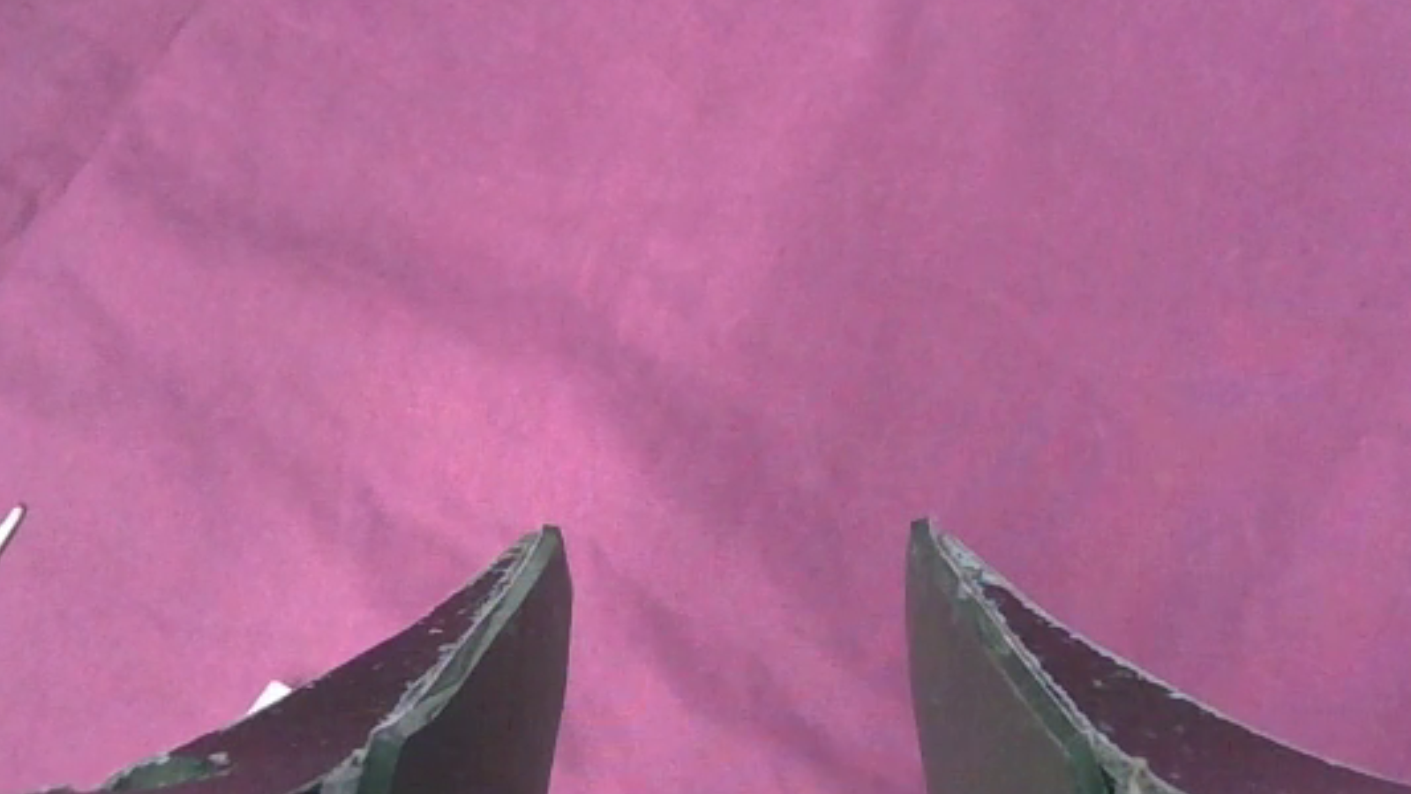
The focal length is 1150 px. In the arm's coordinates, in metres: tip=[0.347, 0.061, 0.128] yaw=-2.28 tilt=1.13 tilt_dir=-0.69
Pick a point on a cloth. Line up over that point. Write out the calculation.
Cloth: at (1160, 178)
Spot straight below the gripper: (762, 621)
Gap right in the picture ≈ 0.097 m
Gap up in the picture ≈ 0.106 m
Picture right, in the arm's axes = (cos(yaw), sin(yaw)) = (cos(-2.28), sin(-2.28)) = (-0.651, -0.759)
Picture up, in the arm's axes = (-sin(yaw), cos(yaw)) = (0.759, -0.651)
Move = gap right × picture right + gap up × picture up = 0.097 × (-0.651, -0.759) + 0.106 × (0.759, -0.651) = (0.017, -0.143) m
Goal = tip + move = (0.347, 0.061) + (0.017, -0.143) = (0.364, -0.082) m
Distance to move = √(0.017² + (-0.143)²) = 0.144 m
Lined up to begin with (within 0.02 m)? 0.144 ≥ 0.02, so no
